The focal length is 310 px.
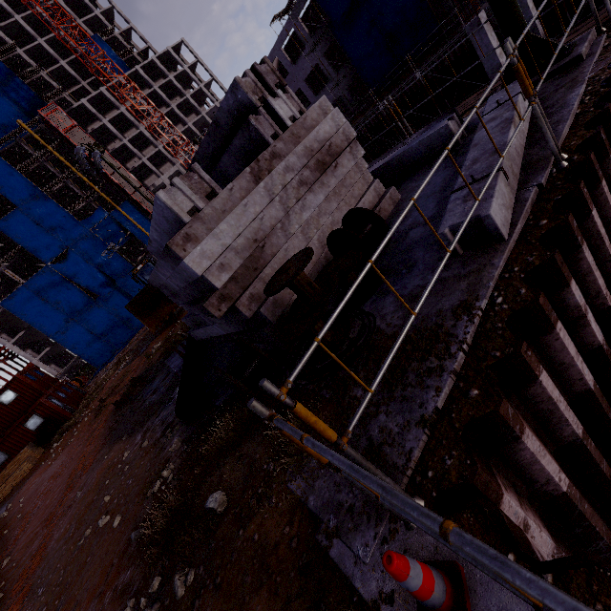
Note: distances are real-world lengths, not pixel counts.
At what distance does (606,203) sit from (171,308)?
67.8 feet

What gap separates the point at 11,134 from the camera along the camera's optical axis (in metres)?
45.5

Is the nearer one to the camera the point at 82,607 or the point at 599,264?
the point at 599,264

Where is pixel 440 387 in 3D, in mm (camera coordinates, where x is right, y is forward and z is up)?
(1097, 2480, -663)

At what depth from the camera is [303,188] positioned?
5.09 meters

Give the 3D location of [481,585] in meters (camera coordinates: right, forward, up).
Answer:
(0.88, 1.52, -1.40)

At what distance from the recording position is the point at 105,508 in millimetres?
5680

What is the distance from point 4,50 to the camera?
48750mm

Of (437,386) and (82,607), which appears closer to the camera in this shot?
(437,386)

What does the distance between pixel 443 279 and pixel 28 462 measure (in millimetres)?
24837

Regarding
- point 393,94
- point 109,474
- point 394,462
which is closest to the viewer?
point 394,462

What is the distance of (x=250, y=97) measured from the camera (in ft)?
15.5

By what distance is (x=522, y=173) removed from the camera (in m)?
3.79

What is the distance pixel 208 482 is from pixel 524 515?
3.29 m

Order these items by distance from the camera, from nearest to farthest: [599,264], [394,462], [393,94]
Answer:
[394,462]
[599,264]
[393,94]

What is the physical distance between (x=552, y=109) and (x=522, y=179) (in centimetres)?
171

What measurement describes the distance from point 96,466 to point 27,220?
2131 inches

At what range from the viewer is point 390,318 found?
11.8 ft

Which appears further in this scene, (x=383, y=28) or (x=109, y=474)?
(x=383, y=28)

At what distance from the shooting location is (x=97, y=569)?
4.43 meters

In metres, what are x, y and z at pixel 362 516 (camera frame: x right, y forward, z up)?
(0.41, 2.19, -1.52)

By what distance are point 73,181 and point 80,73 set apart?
972 inches

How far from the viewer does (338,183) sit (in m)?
5.64
